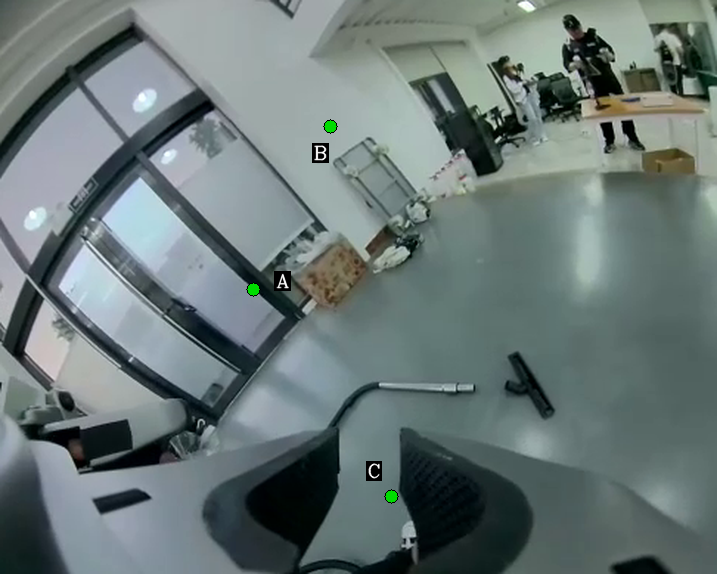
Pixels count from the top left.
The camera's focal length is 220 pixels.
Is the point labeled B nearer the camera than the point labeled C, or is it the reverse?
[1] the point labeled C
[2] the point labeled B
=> [1] the point labeled C
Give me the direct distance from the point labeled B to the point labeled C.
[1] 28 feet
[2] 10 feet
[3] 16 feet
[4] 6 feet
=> [2] 10 feet
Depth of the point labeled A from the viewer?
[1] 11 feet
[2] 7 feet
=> [2] 7 feet
